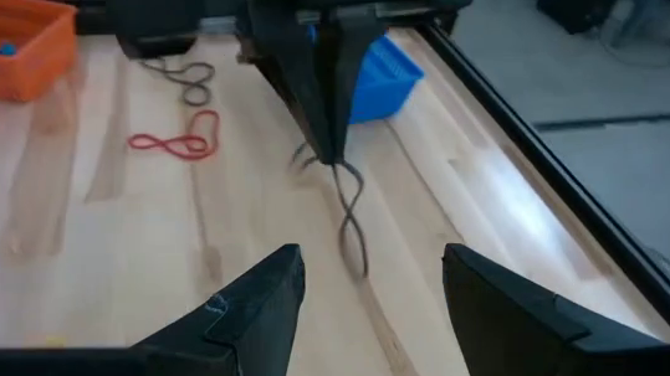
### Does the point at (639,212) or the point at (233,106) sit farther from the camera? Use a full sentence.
Of the point at (639,212) and the point at (233,106), the more remote from the camera is the point at (639,212).

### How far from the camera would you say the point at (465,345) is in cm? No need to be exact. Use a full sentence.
The range from the camera to the point at (465,345) is 9 centimetres.

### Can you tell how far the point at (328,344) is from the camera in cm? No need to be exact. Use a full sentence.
The distance between the lens and the point at (328,344) is 28 centimetres.

